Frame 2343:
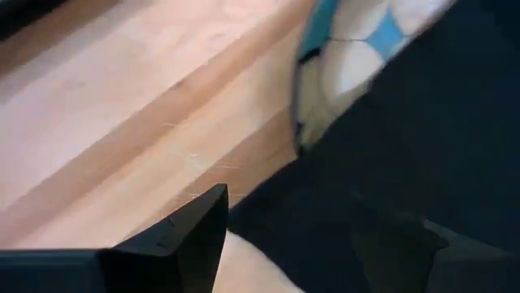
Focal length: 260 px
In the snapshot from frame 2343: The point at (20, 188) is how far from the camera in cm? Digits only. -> 12.7
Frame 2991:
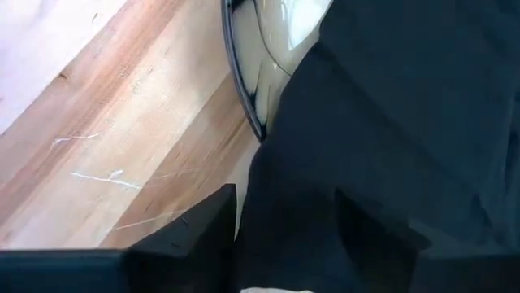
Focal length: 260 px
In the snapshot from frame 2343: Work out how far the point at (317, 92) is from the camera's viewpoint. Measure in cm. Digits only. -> 14.3
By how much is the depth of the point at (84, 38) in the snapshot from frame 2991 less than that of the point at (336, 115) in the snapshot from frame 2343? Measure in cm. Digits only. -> 6.2
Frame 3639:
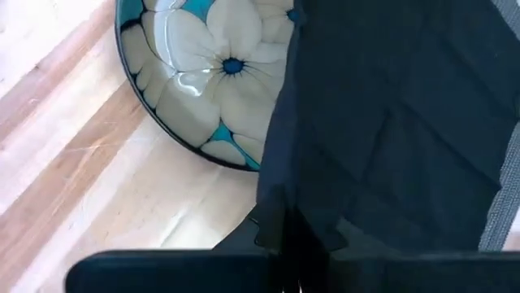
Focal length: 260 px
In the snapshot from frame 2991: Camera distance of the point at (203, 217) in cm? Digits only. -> 7.4
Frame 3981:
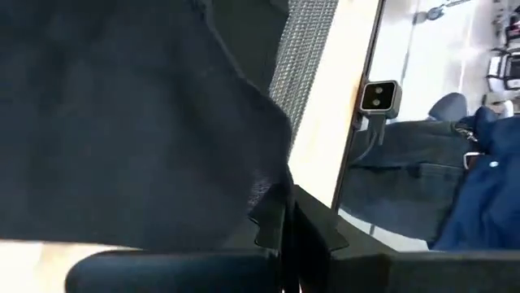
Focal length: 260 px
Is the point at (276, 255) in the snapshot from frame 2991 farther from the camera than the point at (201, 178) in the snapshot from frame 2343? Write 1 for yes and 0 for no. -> 0
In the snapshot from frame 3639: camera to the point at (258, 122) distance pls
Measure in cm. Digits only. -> 22.9
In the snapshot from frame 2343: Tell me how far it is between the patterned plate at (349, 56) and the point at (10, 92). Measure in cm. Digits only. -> 17.4
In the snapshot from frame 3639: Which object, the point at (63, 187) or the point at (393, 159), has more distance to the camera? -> point at (393, 159)
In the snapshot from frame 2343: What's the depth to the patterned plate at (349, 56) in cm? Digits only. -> 15.3
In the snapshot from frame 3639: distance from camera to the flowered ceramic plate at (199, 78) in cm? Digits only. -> 21.2
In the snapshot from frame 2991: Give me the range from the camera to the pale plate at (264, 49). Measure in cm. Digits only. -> 10.8
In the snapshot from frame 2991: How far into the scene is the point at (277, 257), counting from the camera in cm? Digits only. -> 12.3
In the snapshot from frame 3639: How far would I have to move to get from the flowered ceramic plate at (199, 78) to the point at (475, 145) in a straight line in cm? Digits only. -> 36.6
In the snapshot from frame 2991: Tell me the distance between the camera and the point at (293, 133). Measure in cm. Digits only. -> 12.4
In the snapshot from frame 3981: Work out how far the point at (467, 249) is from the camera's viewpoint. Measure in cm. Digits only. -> 66.7
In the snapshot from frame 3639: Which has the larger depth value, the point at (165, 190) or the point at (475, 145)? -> point at (475, 145)
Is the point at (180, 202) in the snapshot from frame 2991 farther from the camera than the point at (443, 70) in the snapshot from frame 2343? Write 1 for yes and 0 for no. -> 0
